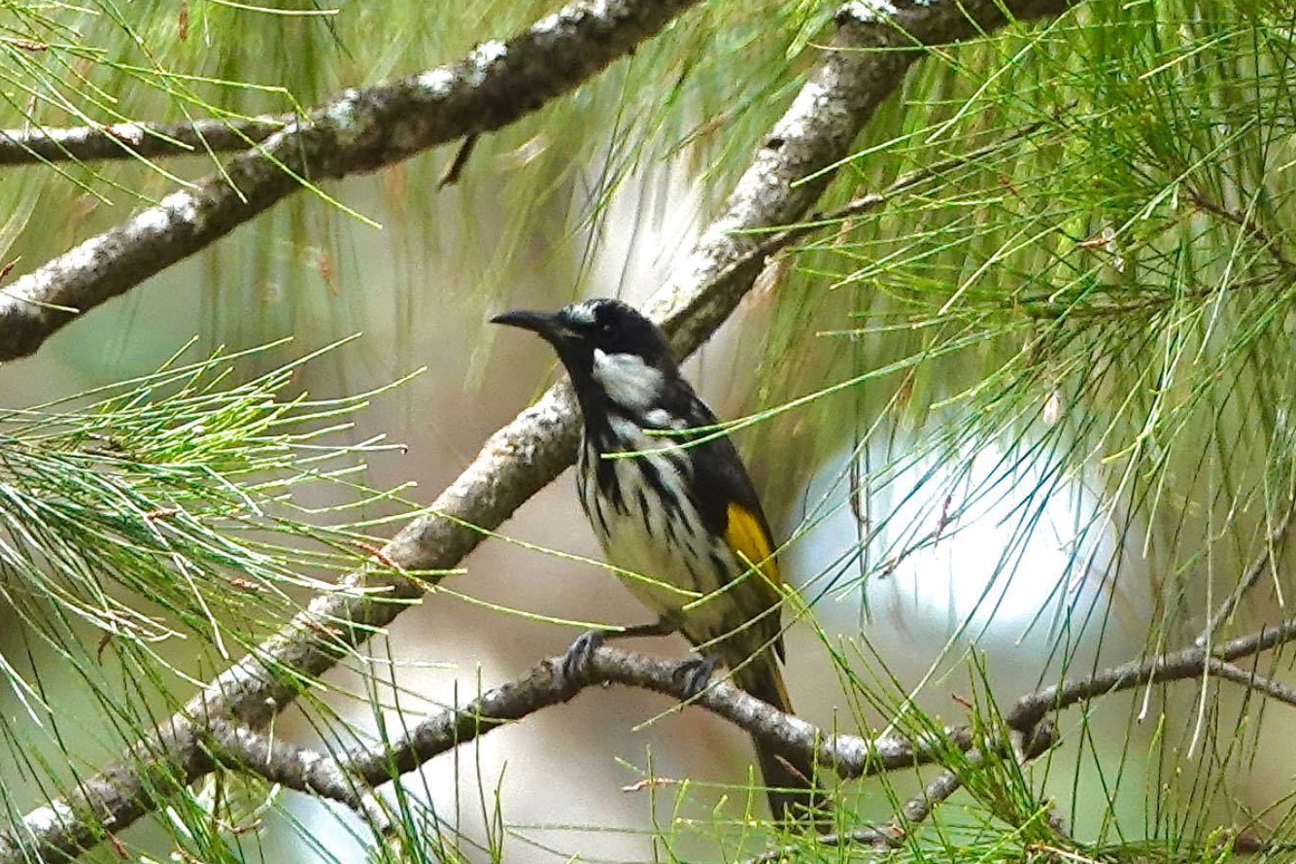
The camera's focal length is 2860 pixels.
The segment joining the perched honeyeater at (673, 510) and the spot at pixel (614, 8) has a length of 22.5cm.
The segment joining the spot at pixel (671, 485) and the spot at pixel (1280, 24) has a length of 38.3cm.
From where the picture was taken, the perched honeyeater at (673, 510) is about 84.0cm away.
The camera is separated from the spot at pixel (671, 485) by 84.1cm.
The picture puts the spot at pixel (1280, 24) at a depth of 47.5cm.
The estimated depth of the spot at pixel (614, 8) from the camera is 64.5cm.
The spot at pixel (306, 47) appears at a camera distance of 68.5cm.
